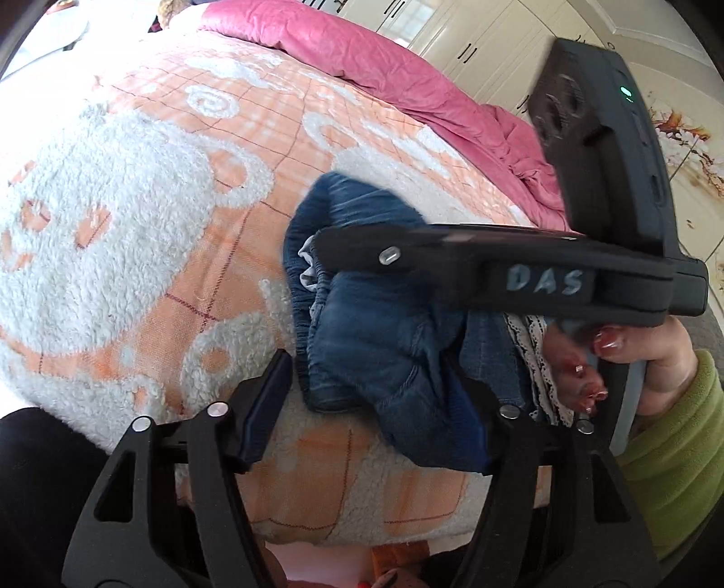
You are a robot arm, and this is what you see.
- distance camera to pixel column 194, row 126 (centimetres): 16.5
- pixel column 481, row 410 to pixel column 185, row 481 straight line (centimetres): 10.8
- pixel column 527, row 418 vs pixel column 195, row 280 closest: pixel column 527, row 418
